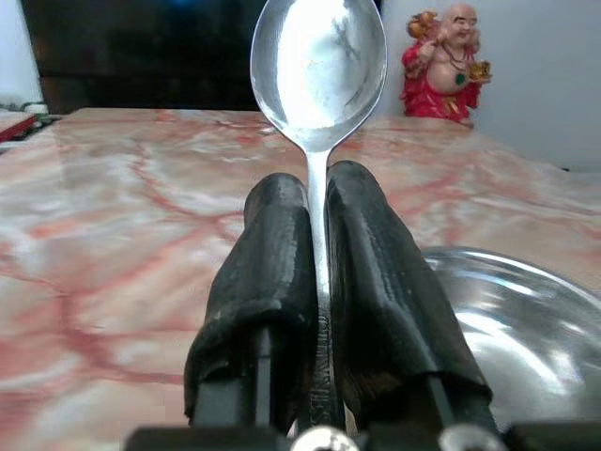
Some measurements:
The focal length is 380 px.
1. Tell me how far into the scene the spot at x=532, y=302 sits, measured from the camera.
Roughly 251 mm
2. Measure the spot at x=321, y=95 to the spot at x=520, y=412, straight line.
Roughly 210 mm
3. For this image, determine the depth of the spot at x=549, y=312.
Roughly 244 mm
4. How much distance separates the camera from the spot at x=490, y=198?
Roughly 504 mm
